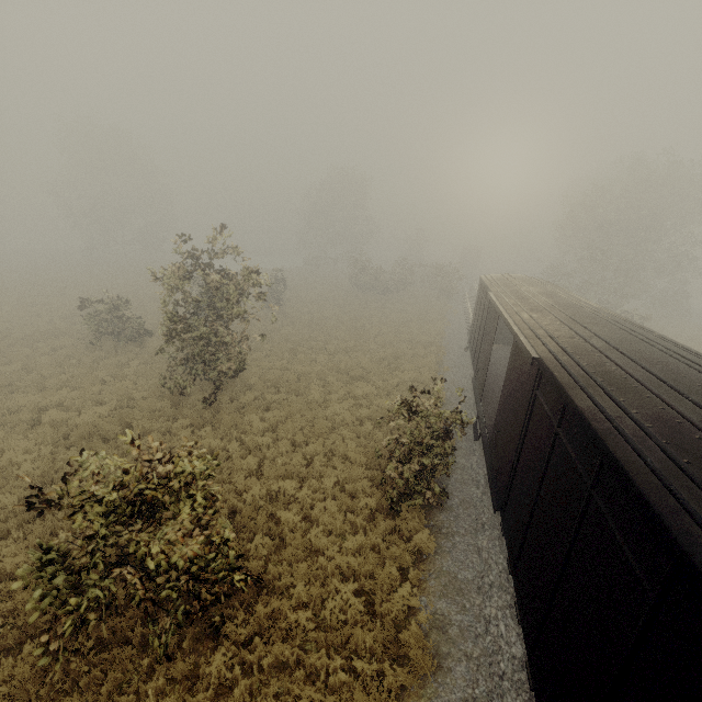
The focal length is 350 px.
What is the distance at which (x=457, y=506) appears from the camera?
952cm

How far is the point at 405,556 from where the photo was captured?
8102 millimetres

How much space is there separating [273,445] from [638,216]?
107 ft

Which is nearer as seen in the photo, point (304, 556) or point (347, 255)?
point (304, 556)

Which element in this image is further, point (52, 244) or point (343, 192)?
point (52, 244)

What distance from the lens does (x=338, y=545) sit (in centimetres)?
853

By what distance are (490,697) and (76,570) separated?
22.6 feet

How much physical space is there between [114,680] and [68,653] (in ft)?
2.91

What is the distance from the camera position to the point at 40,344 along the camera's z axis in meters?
18.6

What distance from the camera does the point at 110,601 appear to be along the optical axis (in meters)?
5.67

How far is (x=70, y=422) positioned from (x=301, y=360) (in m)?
10.2

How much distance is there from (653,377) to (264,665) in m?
7.81

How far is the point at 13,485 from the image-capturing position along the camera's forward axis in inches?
363

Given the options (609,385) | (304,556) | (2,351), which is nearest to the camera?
(609,385)

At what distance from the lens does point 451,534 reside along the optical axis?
860cm

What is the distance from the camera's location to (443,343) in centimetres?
2373

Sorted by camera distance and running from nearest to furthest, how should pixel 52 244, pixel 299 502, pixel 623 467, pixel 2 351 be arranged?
pixel 623 467
pixel 299 502
pixel 2 351
pixel 52 244

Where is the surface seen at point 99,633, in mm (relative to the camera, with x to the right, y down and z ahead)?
(-4348, 4878, 6062)

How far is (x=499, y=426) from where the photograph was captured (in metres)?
8.80

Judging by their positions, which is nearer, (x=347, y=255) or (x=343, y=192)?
(x=343, y=192)

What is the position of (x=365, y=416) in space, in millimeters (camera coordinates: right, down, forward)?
(602, 2651, 14258)
